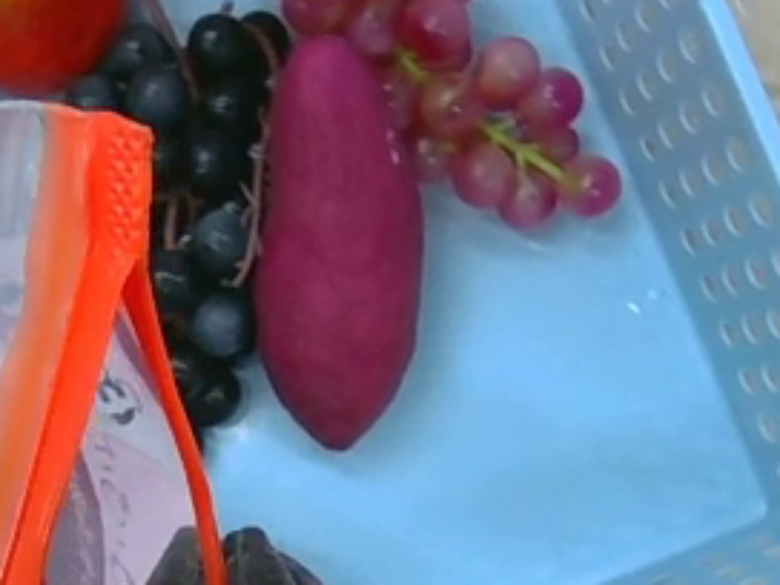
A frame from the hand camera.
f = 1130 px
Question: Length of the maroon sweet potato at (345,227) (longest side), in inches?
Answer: About 4.2 in.

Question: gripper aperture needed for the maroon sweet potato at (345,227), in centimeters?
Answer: About 4.5 cm.

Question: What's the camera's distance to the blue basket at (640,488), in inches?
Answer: About 13.7 in.

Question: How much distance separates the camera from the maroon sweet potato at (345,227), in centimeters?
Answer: About 30.2 cm.

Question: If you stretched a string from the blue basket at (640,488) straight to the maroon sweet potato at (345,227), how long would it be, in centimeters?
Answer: About 13.0 cm.

